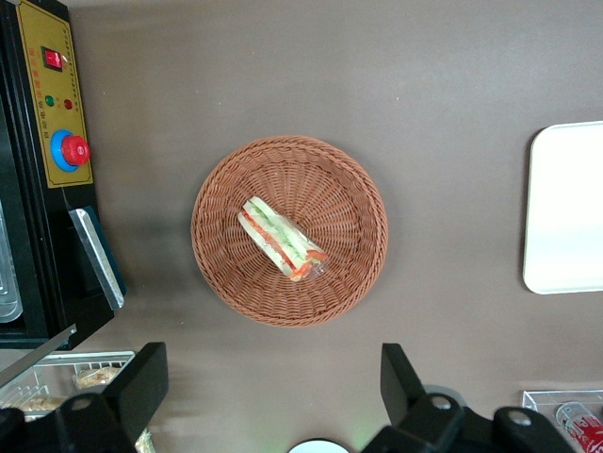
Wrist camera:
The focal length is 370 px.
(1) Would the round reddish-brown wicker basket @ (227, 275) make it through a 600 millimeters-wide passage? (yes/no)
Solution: Yes
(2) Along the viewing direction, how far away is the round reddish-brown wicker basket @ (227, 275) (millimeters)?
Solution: Maybe 588 millimeters.
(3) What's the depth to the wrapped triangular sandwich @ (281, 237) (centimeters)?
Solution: That's 50.4 centimeters.
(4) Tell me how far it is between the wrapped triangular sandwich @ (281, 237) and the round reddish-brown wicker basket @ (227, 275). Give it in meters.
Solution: 0.139 meters or so.
